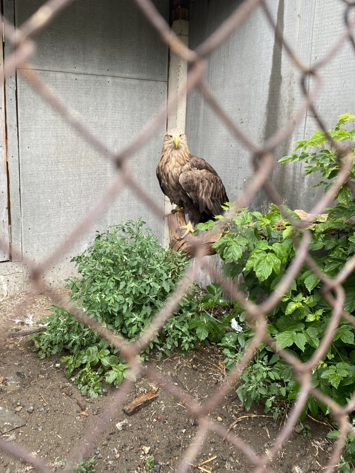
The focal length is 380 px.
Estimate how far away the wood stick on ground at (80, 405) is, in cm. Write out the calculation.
Edge pixels: (77, 399), (84, 411)
Real span ≈ 8.3 cm
Span in the image = √((84 - 77)² + (411 - 399)²) = 14 px
Distance from the camera = focal length · real span / span in the image = 380 · 8.3 / 14 = 225.3 cm
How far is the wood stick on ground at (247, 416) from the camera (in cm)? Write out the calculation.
Edge pixels: (227, 431), (272, 416)
Real span ≈ 28.1 cm
Span in the image = √((272 - 227)² + (431 - 416)²) = 47 px
Distance from the camera = focal length · real span / span in the image = 380 · 28.1 / 47 = 227.2 cm
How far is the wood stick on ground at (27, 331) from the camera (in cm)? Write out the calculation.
Edge pixels: (7, 336), (46, 326)
Real span ≈ 33.8 cm
Span in the image = √((46 - 7)² + (336 - 326)²) = 40 px
Distance from the camera = focal length · real span / span in the image = 380 · 33.8 / 40 = 321.1 cm
